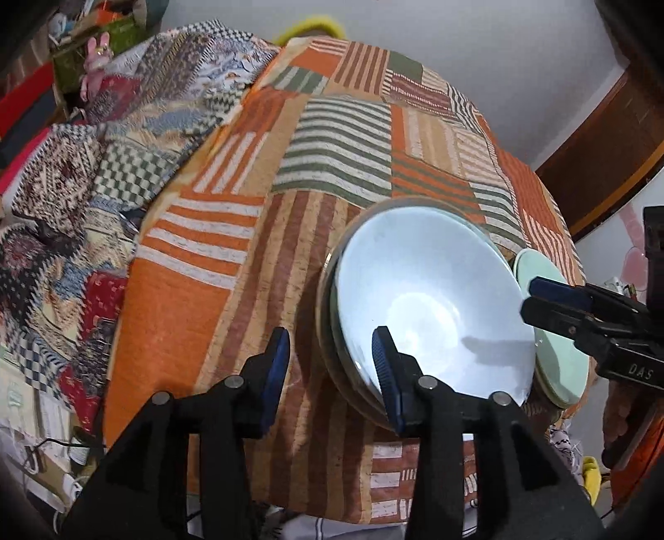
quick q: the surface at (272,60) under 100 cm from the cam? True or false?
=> true
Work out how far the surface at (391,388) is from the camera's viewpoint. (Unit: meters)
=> 0.079 m
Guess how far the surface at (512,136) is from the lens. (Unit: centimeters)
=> 152.6 cm
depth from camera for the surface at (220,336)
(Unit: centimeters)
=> 15.6 cm
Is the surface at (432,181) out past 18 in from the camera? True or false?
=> false
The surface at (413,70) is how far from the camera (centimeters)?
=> 54.9 cm
